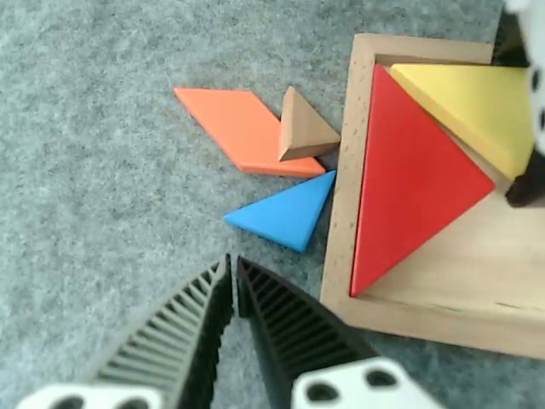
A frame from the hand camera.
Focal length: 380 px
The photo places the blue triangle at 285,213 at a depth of 15 cm.
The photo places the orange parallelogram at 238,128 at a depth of 16 cm.
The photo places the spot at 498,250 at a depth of 15 cm.
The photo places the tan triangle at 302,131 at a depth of 15 cm.
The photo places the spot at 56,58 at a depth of 19 cm.
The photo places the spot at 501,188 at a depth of 15 cm.
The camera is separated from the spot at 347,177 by 15 cm.
